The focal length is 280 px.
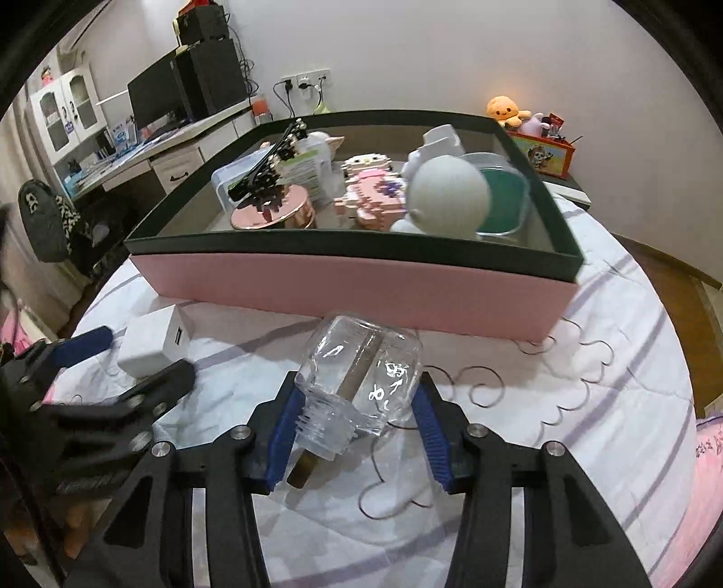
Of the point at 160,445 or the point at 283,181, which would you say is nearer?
the point at 160,445

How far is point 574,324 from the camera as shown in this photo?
0.414 ft

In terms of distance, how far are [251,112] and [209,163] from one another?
3.683ft

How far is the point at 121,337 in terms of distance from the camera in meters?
0.16

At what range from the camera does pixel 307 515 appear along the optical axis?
0.09 meters

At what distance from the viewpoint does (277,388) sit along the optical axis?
0.421ft

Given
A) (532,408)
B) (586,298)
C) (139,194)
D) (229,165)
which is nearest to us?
(532,408)

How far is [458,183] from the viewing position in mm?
118

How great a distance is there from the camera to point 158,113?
3.037 ft

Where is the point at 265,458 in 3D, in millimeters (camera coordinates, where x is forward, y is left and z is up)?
(66, 25, -41)

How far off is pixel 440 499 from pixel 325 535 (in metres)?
0.05

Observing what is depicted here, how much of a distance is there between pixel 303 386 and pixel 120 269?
0.27 m

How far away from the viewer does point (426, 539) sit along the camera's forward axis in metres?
0.08

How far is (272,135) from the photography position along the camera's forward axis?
0.928 ft

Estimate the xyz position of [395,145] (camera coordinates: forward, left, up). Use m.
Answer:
(0.268, -0.043, 0.182)

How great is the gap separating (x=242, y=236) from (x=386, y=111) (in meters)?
0.24
